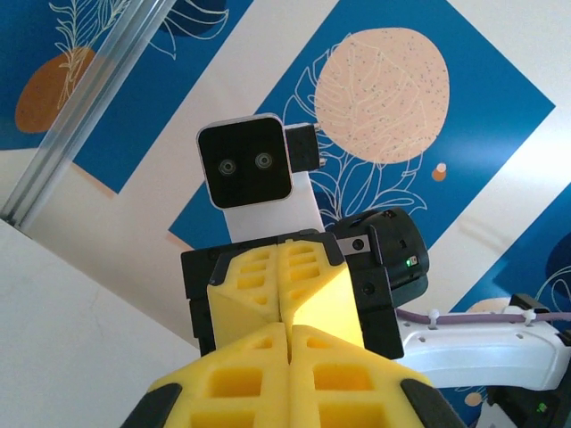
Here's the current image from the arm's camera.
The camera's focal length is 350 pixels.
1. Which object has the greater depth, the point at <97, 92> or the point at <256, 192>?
the point at <97, 92>
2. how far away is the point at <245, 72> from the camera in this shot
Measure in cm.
around 60.6cm
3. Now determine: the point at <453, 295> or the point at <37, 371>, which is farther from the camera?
the point at <453, 295>
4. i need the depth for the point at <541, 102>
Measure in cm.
around 62.6cm
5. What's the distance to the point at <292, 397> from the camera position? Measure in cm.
around 6.0cm
